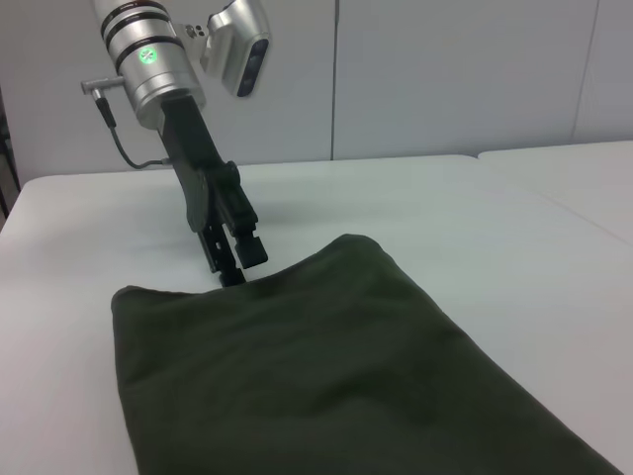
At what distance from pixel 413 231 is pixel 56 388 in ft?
1.205

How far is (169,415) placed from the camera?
0.345 meters

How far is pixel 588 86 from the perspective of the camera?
911 millimetres

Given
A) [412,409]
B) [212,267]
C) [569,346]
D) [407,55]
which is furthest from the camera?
[407,55]

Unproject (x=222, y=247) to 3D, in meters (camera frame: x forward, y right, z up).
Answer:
(0.496, -0.083, -0.007)

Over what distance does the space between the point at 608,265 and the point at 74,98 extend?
615mm

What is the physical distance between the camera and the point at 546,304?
0.479 m

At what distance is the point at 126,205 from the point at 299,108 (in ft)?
0.882

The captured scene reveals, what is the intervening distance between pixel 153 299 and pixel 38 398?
108mm

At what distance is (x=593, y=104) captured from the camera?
92.7 cm

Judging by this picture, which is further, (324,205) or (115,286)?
(324,205)

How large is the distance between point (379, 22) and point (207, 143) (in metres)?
0.406

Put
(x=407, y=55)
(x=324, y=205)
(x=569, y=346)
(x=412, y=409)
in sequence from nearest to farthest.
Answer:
(x=412, y=409), (x=569, y=346), (x=324, y=205), (x=407, y=55)

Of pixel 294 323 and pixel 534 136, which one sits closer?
pixel 294 323

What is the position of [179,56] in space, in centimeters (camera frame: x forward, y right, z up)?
(49.8, -11.8, 15.1)

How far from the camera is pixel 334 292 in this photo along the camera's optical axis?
1.563 feet

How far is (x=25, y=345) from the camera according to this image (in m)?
0.417

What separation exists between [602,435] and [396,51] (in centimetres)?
59.3

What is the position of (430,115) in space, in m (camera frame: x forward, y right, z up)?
(0.860, 0.156, 0.178)

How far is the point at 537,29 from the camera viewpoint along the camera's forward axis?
848 millimetres

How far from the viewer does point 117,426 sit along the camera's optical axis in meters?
0.343

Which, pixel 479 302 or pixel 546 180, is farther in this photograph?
pixel 546 180

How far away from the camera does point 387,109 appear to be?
0.839 meters
